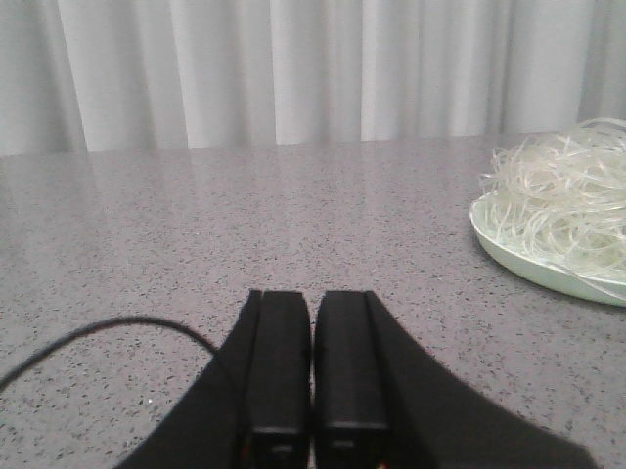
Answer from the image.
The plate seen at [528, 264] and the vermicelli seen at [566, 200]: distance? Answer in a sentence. The distance is about 0.052 m.
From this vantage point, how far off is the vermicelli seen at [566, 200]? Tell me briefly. Approximately 0.314 m.
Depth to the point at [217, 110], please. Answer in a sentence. I'd say 0.721 m.
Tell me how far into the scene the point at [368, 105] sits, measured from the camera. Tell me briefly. 0.700 m, roughly.
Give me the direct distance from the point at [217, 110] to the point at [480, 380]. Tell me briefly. roughly 0.587 m
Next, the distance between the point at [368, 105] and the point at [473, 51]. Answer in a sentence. I get 0.158 m.
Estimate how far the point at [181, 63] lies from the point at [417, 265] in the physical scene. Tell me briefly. Looks like 0.492 m.
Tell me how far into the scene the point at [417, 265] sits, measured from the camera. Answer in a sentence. The point at [417, 265] sits about 0.343 m away.
